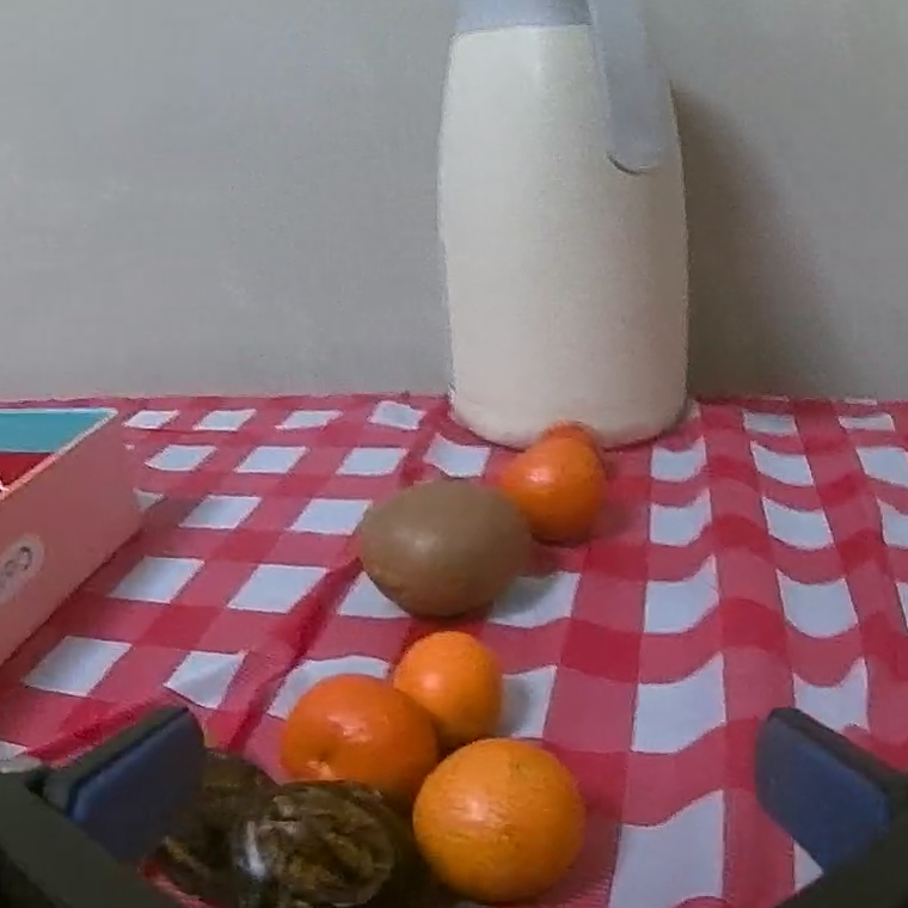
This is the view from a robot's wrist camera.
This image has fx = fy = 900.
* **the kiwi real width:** 53 millimeters
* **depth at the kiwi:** 300 millimeters
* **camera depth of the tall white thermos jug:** 391 millimeters
